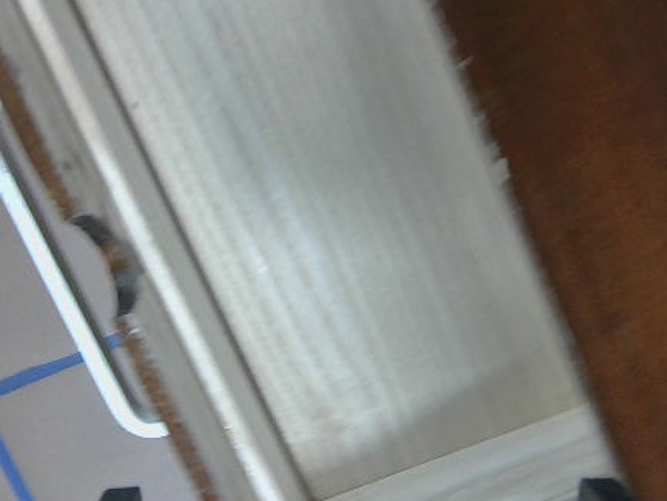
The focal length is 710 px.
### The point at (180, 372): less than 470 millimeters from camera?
yes

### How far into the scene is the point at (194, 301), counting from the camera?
31.1 centimeters

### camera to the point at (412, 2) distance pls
31.5 centimeters

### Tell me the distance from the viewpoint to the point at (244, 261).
33.1 centimeters

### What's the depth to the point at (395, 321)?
33.8 centimeters

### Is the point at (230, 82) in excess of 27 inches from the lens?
no

